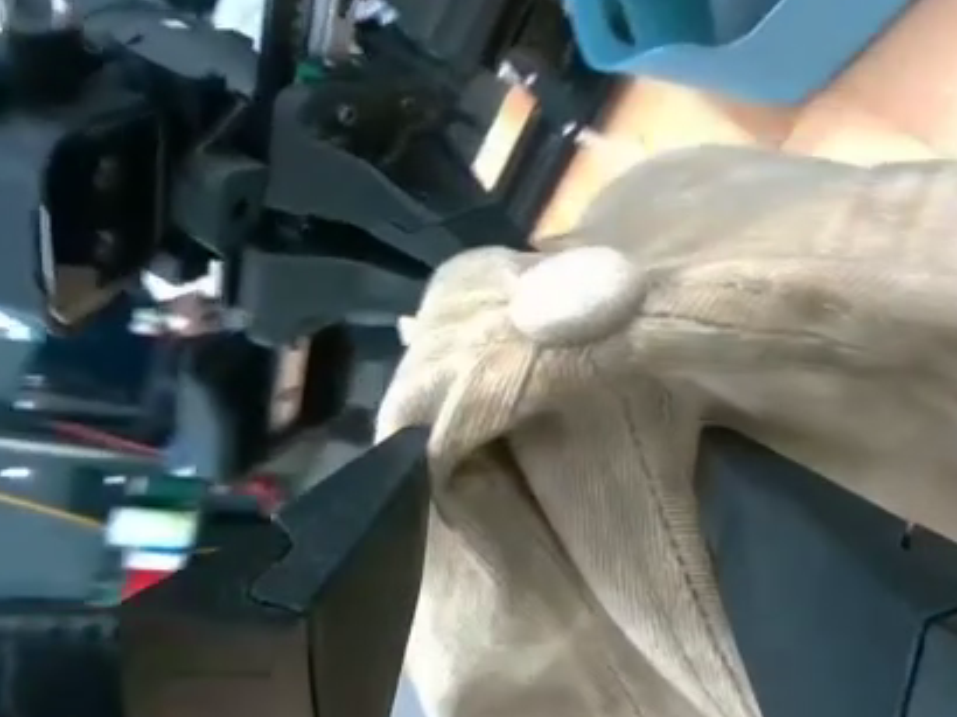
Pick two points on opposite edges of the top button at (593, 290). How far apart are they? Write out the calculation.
Real span ≈ 1.9 cm
Endpoints: (509, 314), (644, 277)
Apparent span = √((644 − 509)² + (314 − 277)²) = 140 px
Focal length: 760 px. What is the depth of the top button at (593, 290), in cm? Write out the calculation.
Depth = focal length × real span ÷ apparent span = 760 × 1.9 ÷ 140 = 10.3 cm
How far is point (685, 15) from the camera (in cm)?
47.9
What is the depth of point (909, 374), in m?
0.106
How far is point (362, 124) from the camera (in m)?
0.196
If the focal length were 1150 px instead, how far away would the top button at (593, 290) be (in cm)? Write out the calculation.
Depth = focal length × real span ÷ apparent span = 1150 × 1.9 ÷ 140 = 15.6 cm
